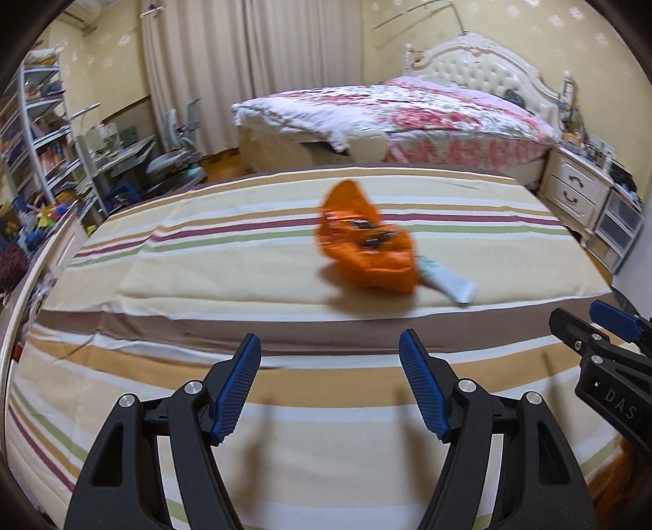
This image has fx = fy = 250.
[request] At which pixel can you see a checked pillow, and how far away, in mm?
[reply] I can't tell, because I don't see any checked pillow.
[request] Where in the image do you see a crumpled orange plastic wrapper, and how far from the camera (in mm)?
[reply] column 367, row 253, 159 mm
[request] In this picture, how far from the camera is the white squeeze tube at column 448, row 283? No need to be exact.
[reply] 166 mm.
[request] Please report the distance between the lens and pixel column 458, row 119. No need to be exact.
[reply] 669 mm.
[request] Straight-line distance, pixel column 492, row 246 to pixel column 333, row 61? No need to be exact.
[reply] 3116 mm.
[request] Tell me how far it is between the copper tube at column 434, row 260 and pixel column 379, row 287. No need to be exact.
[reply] I don't see any copper tube in this image.
